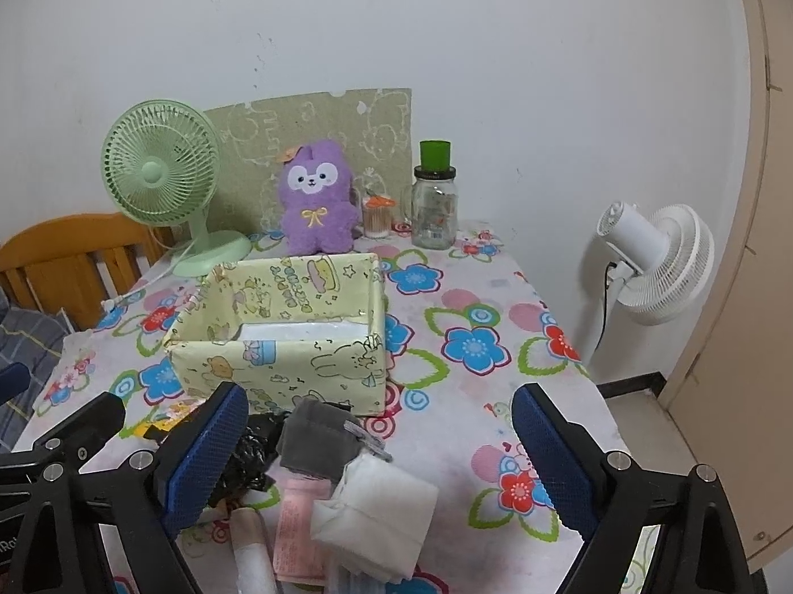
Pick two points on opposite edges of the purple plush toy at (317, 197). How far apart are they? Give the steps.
Actual size ≈ 13.0 cm
Edge pixels: (279, 200), (350, 195)
Size in pixels = √((350 - 279)² + (200 - 195)²) = 71 px
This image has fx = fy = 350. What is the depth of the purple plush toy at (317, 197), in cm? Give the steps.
Distance = focal length · actual size / size in pixels = 350 · 13.0 / 71 = 64.1 cm
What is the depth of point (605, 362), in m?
1.018
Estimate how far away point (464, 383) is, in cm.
34.5
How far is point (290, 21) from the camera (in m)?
0.506
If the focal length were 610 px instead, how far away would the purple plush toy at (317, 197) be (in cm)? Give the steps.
Distance = focal length · actual size / size in pixels = 610 · 13.0 / 71 = 111.7 cm
